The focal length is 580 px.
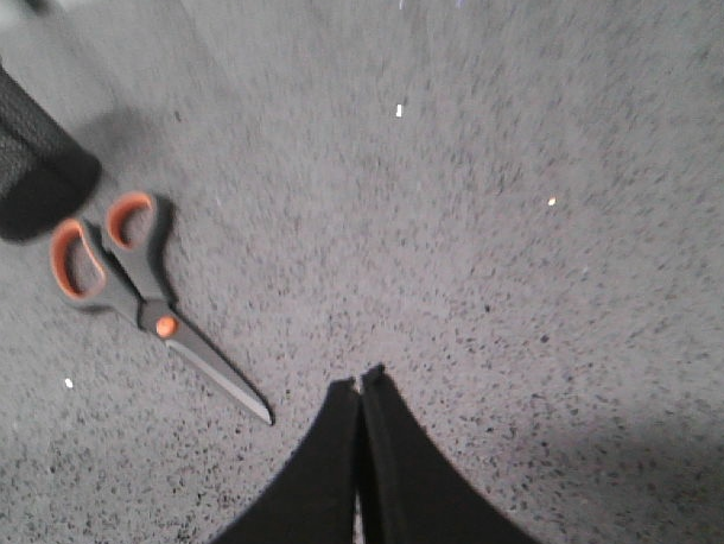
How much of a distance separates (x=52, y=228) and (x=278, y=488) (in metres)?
0.363

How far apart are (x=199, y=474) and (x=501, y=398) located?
0.438ft

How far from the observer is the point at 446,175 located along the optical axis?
0.302 meters

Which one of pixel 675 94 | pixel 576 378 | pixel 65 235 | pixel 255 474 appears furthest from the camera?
pixel 65 235

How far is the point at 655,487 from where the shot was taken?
0.199 m

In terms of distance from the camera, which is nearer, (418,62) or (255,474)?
(255,474)

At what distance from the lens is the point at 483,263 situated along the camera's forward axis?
267 mm

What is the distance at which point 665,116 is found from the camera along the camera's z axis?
0.912 feet

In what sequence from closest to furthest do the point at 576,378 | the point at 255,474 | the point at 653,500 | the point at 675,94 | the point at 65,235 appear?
the point at 653,500
the point at 576,378
the point at 255,474
the point at 675,94
the point at 65,235

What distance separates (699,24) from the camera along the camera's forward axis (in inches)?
11.95

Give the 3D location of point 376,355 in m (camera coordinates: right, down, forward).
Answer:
(0.007, 0.037, 0.259)

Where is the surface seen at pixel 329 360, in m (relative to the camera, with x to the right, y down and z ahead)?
(-0.015, 0.040, 0.266)

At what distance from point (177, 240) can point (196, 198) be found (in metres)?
0.031

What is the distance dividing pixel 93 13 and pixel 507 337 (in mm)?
506

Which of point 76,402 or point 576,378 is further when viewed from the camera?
point 76,402

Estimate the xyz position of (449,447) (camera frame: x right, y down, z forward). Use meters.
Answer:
(0.034, 0.068, 0.228)

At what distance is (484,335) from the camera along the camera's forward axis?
24.8cm

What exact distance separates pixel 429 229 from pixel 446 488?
0.218 meters

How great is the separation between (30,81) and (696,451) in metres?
0.551

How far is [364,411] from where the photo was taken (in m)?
0.097

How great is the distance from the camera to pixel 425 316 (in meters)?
0.262

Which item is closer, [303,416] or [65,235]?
[303,416]

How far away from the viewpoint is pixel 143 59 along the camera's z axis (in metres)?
0.467
